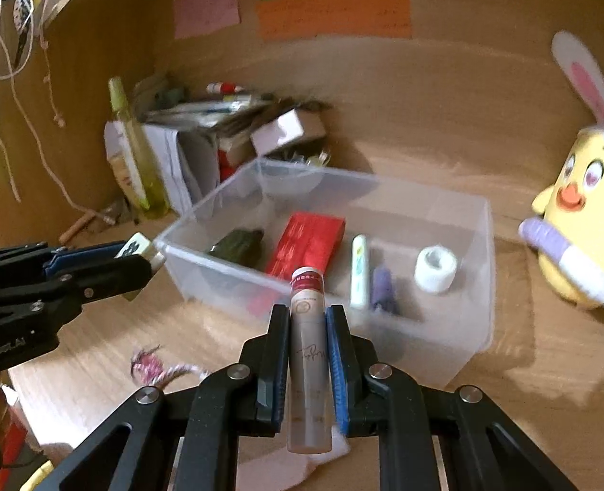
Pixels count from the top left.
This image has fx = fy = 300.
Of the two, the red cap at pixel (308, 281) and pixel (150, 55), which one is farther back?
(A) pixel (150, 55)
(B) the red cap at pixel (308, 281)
(A)
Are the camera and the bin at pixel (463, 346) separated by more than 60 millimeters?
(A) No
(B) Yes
(B)
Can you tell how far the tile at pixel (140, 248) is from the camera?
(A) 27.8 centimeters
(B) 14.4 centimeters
(B)
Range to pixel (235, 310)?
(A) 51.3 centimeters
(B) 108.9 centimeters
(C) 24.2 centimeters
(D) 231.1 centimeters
(C)
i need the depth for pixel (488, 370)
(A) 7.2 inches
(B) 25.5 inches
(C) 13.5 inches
(A)
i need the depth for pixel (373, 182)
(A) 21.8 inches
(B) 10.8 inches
(B)
